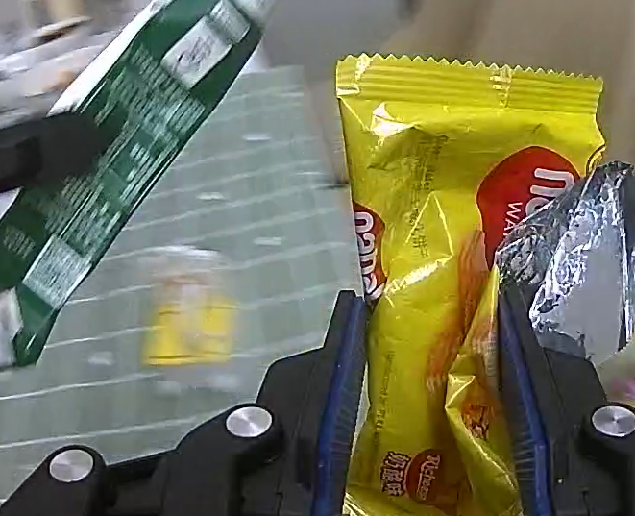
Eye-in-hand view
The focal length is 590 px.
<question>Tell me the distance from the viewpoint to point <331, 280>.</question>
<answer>I'd say 460 millimeters.</answer>
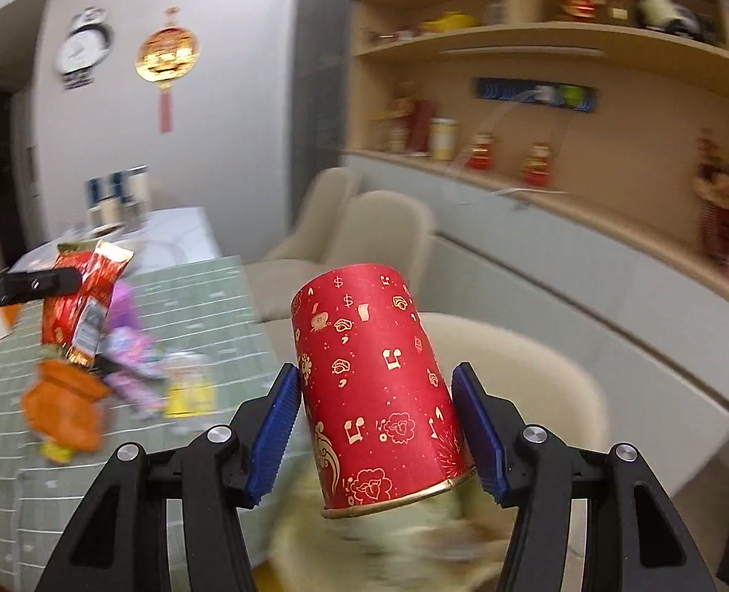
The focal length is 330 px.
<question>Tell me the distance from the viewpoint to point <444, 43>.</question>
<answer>I'd say 839 millimeters.</answer>
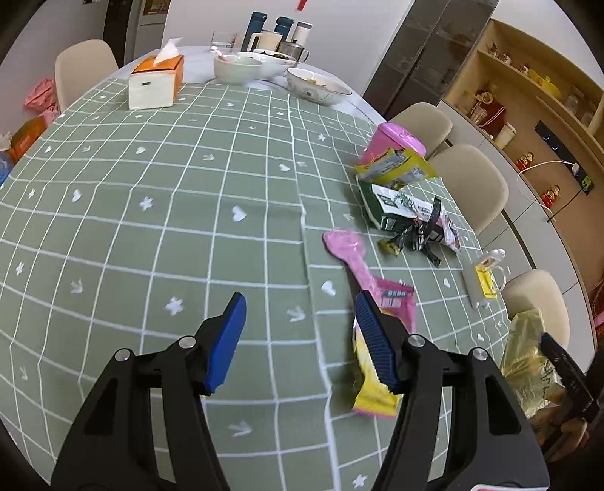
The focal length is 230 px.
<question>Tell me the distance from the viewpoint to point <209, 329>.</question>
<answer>I'd say 82 millimeters.</answer>
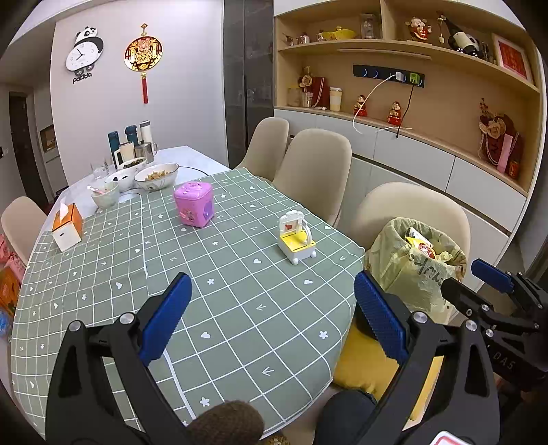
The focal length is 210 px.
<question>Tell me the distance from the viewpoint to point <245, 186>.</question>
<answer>I'd say 683 millimeters.</answer>
